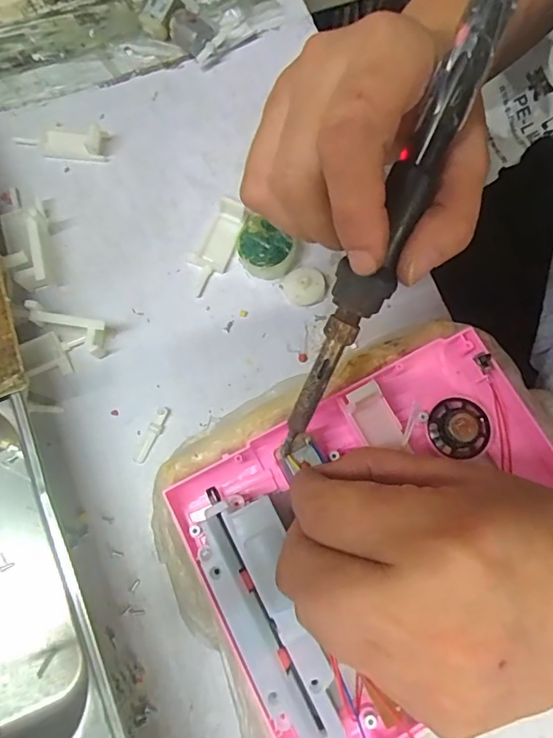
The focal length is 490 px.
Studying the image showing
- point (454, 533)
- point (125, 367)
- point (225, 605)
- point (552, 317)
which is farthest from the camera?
point (552, 317)

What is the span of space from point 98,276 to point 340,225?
180mm

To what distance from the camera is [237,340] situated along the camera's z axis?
0.911ft

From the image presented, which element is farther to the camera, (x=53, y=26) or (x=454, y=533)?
(x=53, y=26)

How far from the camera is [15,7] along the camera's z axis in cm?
31.7

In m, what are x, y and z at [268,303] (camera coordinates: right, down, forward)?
(-0.004, -0.038, 0.283)

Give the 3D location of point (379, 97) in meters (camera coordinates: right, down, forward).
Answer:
(0.030, -0.080, 0.144)

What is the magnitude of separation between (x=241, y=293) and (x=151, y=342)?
0.058 m

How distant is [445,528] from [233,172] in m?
0.248

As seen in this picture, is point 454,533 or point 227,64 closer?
point 454,533

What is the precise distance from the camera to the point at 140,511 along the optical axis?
255mm

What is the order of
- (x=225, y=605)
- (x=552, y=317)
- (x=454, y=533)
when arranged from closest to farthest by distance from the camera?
1. (x=454, y=533)
2. (x=225, y=605)
3. (x=552, y=317)

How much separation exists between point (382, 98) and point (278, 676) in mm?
204

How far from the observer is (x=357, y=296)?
0.594 ft

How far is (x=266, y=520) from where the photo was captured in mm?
190

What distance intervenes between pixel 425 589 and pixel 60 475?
0.199 m

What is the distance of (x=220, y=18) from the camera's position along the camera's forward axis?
32.2 centimetres

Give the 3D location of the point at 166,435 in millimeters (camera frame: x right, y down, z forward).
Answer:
(-59, 35, 263)

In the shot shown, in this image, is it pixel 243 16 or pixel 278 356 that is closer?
pixel 278 356

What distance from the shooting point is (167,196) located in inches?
11.78

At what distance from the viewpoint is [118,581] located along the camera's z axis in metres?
0.245

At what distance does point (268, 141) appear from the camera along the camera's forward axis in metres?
0.180

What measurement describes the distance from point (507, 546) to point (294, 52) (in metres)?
0.334
